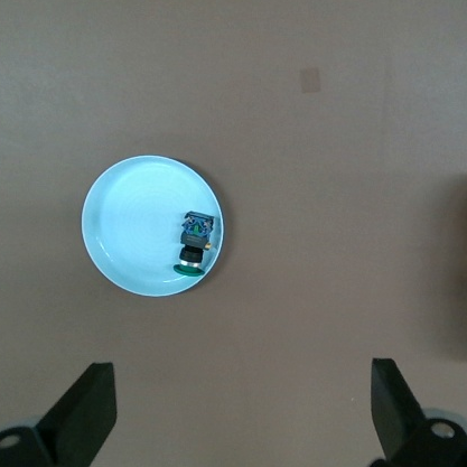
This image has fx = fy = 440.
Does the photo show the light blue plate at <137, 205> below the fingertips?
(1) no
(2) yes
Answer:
1
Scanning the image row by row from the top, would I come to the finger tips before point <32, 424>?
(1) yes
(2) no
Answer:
1
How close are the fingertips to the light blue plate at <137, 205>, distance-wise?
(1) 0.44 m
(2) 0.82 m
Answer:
1
